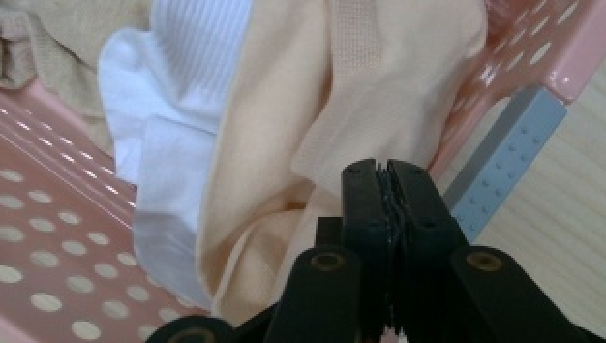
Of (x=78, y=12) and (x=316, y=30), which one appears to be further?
(x=78, y=12)

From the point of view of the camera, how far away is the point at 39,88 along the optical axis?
0.678ft

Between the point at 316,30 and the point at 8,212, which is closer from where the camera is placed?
the point at 316,30

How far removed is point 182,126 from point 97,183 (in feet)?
0.187

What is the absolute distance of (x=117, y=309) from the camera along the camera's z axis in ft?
0.506

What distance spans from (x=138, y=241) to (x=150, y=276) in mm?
16

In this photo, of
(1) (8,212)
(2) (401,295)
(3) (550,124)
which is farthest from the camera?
(1) (8,212)

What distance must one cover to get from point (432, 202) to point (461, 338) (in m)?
0.028

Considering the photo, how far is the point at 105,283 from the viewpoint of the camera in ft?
0.535

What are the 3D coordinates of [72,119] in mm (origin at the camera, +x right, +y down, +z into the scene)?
(-106, -24, 206)

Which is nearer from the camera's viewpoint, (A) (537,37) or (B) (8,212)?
(A) (537,37)

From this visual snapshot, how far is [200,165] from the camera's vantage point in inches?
7.30

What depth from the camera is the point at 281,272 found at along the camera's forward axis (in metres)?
0.167

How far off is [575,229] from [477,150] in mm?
107

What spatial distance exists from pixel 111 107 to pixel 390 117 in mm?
116

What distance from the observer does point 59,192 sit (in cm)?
19.8

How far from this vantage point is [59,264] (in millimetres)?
158

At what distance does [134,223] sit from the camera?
0.186 m

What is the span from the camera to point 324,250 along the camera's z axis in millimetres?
76

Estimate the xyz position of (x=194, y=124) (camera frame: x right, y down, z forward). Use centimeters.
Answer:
(-4.5, -2.0, 18.2)

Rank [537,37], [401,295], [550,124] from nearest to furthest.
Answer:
1. [401,295]
2. [550,124]
3. [537,37]

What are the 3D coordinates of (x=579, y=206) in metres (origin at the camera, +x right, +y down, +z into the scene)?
(0.132, 0.017, 0.187)

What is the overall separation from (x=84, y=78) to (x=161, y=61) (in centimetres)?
5.0
